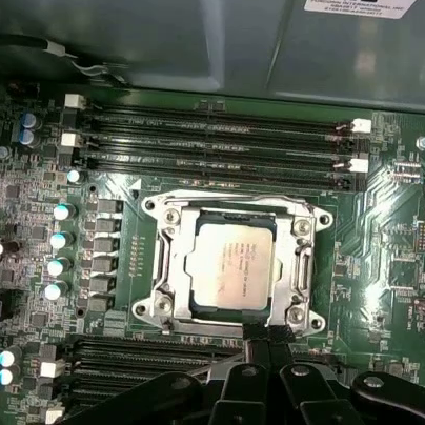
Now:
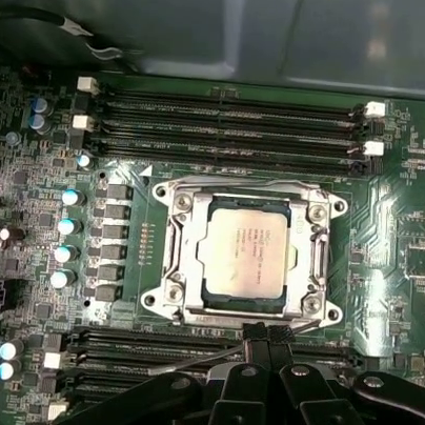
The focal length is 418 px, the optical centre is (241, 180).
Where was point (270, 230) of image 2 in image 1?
[256, 245]
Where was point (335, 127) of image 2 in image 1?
[322, 141]
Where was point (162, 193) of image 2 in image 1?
[151, 206]
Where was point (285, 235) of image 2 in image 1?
[270, 248]
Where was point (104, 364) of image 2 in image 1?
[98, 370]
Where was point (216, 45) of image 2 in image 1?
[202, 61]
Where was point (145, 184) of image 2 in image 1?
[135, 198]
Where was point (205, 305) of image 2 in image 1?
[193, 315]
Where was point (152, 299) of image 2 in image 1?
[142, 308]
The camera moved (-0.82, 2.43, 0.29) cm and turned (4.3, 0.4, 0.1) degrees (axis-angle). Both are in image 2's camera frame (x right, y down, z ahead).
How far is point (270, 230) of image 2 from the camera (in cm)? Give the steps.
In image 1: (256, 245)
Lens distortion: small
With the camera's turn undone = (256, 245) rotated by (-4.3, -0.4, -0.1) degrees = (253, 278)
Disparity in y = 278 - 230 = 48 px
Pixels from centre = 278 - 180 = 98 px
Depth = (focal length * move down - pixels from centre * move ahead) / disparity = (418 * 2.43 - 98 * 0.29) / 48 = (1015.74 - 28.42) / 48 = 987.32 / 48 = 20.6 cm
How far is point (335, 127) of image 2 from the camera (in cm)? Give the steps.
In image 1: (322, 141)
Lens distortion: small
With the camera's turn undone = (322, 141) rotated by (-4.3, -0.4, -0.1) degrees = (319, 172)
Disparity in y = 172 - 127 = 45 px
Pixels from centre = 172 - 180 = -8 px
Depth = (focal length * move down - pixels from centre * move ahead) / disparity = (418 * 2.43 - (-8) * 0.29) / 45 = (1015.74 - (-2.32)) / 45 = 1018.06 / 45 = 22.6 cm
